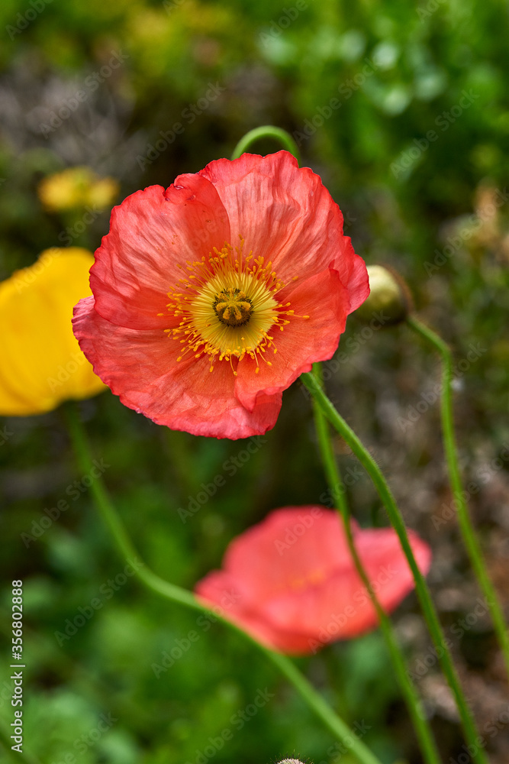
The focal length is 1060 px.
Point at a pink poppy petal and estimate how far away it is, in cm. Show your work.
Location: (168, 380)
Endpoints: (73, 325), (264, 432)
Size in the image = sqrt((264 - 73)**2 + (432 - 325)**2) = 219 px
Real size ~ 5.6 cm
Distance = focal length * real size / size in the image = 1060 * 5.6 / 219 = 27.1 cm
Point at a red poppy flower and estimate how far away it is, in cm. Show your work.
Location: (220, 293)
Endpoints: (117, 394), (326, 190)
Size in the image = sqrt((326 - 117)**2 + (394 - 190)**2) = 292 px
Real size ~ 7.5 cm
Distance = focal length * real size / size in the image = 1060 * 7.5 / 292 = 27.2 cm
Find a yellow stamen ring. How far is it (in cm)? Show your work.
Location: (227, 307)
Endpoints: (180, 359), (262, 258)
Size in the image = sqrt((262 - 180)**2 + (359 - 258)**2) = 130 px
Real size ~ 3.5 cm
Distance = focal length * real size / size in the image = 1060 * 3.5 / 130 = 28.5 cm
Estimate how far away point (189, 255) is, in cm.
28.2
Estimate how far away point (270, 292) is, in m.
0.283
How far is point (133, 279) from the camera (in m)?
0.277
